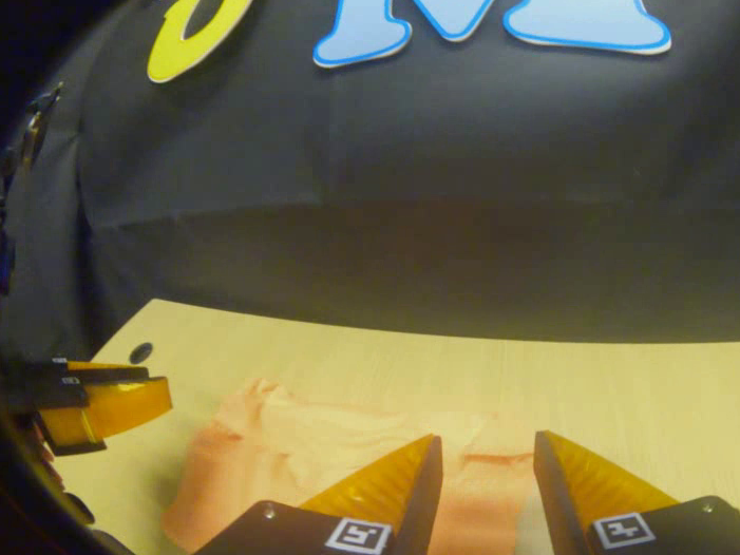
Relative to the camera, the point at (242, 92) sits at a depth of thirty-five centimetres.
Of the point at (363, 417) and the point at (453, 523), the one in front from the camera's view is the point at (453, 523).
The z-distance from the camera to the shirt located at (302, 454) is twenty-seven centimetres.
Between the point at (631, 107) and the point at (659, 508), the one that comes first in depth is the point at (659, 508).
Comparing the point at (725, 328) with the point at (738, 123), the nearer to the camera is the point at (738, 123).
